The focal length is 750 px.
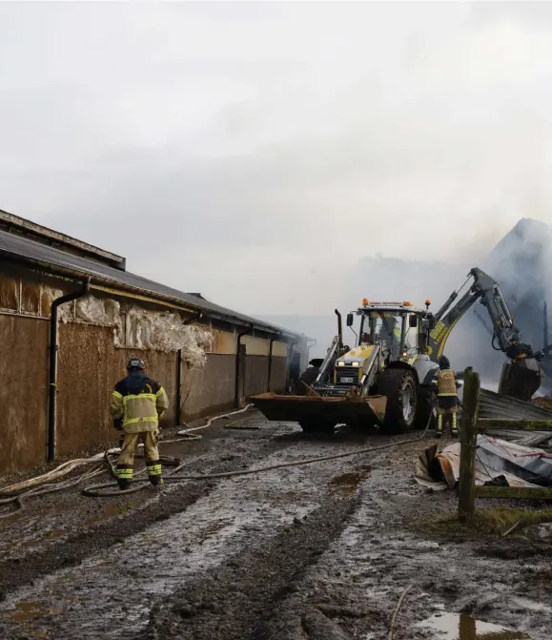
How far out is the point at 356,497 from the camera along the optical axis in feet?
29.9

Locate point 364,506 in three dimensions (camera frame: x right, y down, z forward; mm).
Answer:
(1007, 2122, 8492)

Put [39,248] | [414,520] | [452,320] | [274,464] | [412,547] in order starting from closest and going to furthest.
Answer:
[412,547]
[414,520]
[274,464]
[39,248]
[452,320]

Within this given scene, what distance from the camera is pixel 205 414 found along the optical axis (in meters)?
20.6

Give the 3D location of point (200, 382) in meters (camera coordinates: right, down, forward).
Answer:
(-2.02, 1.69, 20.09)

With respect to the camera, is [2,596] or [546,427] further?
[546,427]

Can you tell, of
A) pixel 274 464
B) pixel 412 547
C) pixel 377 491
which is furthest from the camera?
pixel 274 464

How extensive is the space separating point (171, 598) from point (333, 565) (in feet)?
4.78

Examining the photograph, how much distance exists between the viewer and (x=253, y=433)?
17141 mm

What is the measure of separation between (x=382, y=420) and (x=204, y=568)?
412 inches

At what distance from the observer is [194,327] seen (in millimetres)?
19453

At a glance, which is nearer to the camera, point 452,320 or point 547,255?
point 452,320

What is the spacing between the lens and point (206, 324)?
20891 millimetres

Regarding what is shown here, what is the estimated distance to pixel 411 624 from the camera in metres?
4.60

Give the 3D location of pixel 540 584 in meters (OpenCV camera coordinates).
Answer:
(1.90, 1.90, 5.38)

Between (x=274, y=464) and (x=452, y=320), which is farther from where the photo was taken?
(x=452, y=320)

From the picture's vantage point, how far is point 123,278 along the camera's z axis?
17.5m

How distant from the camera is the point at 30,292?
11289 millimetres

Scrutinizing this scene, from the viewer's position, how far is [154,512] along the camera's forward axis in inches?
316

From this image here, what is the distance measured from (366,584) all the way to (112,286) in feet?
31.6

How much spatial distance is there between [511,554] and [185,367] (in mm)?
13262

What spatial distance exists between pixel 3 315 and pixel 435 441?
898cm

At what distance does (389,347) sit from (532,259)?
2670 centimetres
